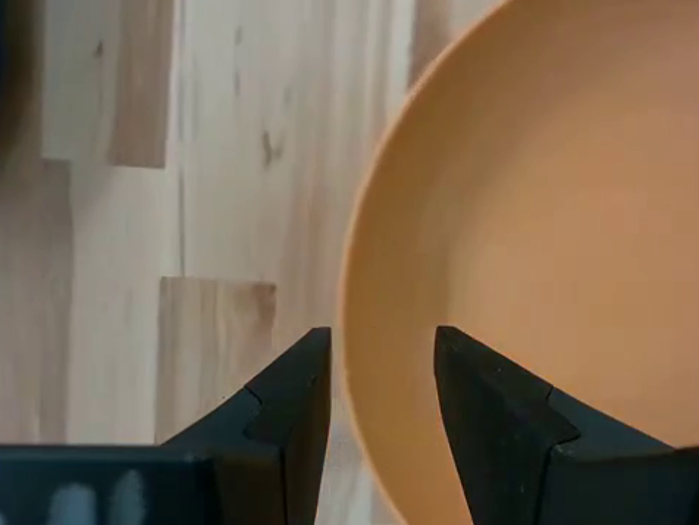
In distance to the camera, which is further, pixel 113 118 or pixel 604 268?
pixel 604 268

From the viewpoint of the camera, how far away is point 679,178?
197 millimetres

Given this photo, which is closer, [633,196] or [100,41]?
[100,41]

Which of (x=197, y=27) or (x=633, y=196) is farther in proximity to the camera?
(x=633, y=196)

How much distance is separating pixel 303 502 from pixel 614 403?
0.584 ft

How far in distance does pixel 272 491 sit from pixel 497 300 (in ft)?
0.52

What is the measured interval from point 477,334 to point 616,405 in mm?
70

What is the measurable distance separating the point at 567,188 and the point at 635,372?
0.08 meters

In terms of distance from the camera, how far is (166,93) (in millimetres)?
175

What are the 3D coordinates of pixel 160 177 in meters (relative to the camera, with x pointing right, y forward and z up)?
(-0.071, 0.177, 0.032)

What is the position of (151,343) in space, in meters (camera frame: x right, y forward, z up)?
(-0.076, 0.181, -0.031)

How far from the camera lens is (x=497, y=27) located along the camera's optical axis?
15.5cm

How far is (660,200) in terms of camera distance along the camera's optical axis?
0.646 feet

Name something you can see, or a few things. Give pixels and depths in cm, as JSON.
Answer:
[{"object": "plate", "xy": [592, 219], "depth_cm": 19.5}]

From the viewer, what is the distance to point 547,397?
2.85 inches

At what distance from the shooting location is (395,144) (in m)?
0.15

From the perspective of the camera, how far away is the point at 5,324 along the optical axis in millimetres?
175

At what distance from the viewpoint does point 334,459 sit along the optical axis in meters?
0.19
